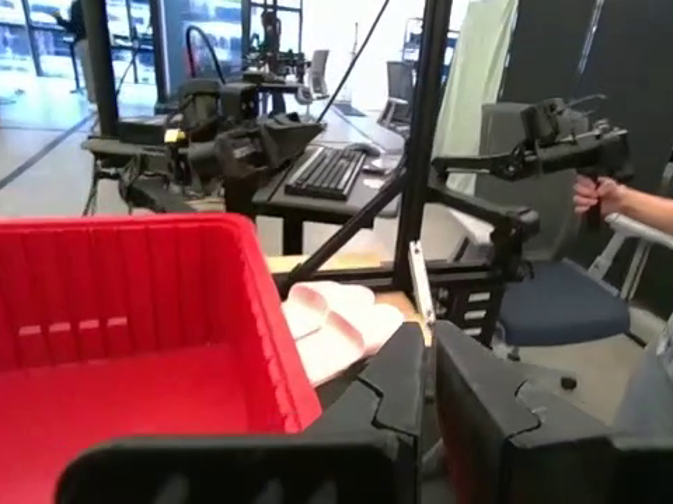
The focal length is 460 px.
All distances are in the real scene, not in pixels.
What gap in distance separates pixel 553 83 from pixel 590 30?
0.370 metres

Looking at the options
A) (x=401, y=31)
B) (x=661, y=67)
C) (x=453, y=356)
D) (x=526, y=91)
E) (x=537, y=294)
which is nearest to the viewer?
(x=453, y=356)

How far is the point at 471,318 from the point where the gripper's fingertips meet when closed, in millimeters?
884

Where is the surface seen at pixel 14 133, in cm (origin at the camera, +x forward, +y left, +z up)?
(459.4, 301.6, 111.6)

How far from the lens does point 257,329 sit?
0.408m

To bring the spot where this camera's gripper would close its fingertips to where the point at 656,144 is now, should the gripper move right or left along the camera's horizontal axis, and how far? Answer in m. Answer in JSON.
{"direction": "right", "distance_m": 1.665}

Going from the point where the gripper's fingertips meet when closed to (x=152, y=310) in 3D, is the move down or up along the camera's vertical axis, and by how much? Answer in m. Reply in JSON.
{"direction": "down", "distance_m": 0.058}

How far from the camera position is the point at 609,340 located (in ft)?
7.199

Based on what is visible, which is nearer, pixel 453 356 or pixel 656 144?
pixel 453 356

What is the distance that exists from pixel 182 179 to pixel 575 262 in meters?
1.782

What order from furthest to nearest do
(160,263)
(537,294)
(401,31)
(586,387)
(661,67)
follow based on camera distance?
(401,31) → (661,67) → (586,387) → (537,294) → (160,263)

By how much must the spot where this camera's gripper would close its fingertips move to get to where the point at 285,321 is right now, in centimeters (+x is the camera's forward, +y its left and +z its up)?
(29.8, 6.5, -4.1)

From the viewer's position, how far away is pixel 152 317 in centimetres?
64.1

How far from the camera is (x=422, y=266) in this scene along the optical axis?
2.680ft

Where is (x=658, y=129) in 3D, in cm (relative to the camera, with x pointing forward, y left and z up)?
(221.1, -168.9, 64.7)

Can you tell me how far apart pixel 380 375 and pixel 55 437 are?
1.905ft

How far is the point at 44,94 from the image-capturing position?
5520 millimetres

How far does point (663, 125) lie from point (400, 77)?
2.964 meters

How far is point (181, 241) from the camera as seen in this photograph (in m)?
0.613

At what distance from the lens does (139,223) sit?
59.1 centimetres

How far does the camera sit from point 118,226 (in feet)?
1.915

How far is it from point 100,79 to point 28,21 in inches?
210.32

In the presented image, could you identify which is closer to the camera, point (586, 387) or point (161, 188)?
point (161, 188)

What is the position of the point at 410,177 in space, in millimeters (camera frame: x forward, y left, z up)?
(797, -132, 133)

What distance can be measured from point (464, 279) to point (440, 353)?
0.851 metres

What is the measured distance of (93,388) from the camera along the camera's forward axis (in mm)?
598

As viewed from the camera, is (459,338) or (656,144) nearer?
(459,338)
